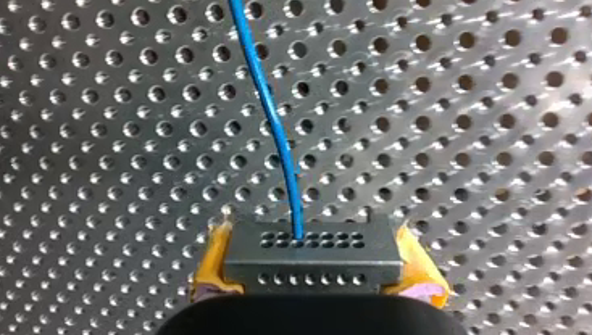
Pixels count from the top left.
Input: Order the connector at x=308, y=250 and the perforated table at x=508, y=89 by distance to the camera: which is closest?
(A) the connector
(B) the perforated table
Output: A
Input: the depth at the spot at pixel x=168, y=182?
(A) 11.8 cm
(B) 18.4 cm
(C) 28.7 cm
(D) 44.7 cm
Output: C
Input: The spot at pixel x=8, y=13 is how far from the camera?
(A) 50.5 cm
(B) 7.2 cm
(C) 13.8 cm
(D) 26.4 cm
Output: D
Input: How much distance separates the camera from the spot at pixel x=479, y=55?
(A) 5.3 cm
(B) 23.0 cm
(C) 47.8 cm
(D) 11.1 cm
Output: B
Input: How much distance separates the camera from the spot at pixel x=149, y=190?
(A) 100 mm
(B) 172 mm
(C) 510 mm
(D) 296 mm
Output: D
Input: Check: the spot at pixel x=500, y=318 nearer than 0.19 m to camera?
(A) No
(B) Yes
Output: A
